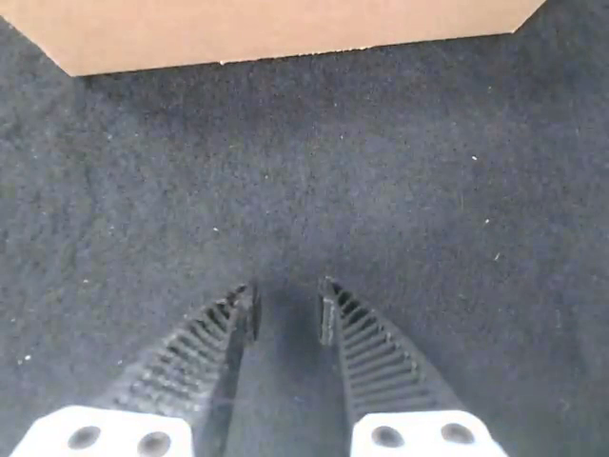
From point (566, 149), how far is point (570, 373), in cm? ~8.9 centimetres.
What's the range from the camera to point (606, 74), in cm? ~18.2 centimetres.
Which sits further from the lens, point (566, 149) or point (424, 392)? Point (566, 149).
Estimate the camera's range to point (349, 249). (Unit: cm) ~16.7 centimetres.
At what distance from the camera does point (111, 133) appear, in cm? ~16.7 centimetres.
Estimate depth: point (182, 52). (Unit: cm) ~16.0 centimetres.
